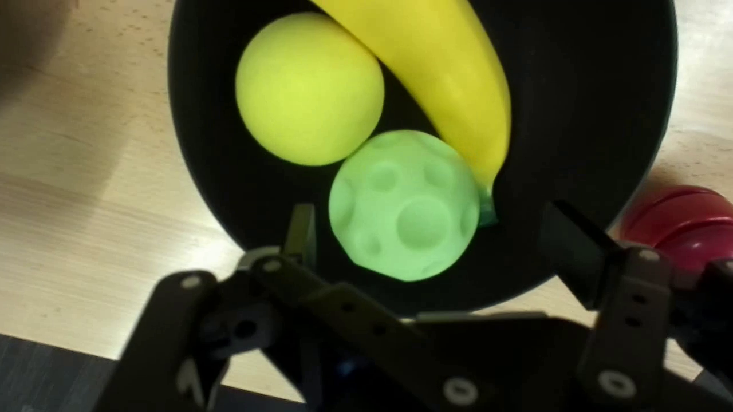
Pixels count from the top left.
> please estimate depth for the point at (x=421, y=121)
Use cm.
20.4
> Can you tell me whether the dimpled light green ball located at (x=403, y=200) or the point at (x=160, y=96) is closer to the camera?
dimpled light green ball located at (x=403, y=200)
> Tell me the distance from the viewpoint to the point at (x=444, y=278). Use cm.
18.8
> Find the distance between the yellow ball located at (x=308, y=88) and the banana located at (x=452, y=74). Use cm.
5.3
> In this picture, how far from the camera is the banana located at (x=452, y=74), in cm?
15.5
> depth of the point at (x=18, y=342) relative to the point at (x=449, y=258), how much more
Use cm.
127.9
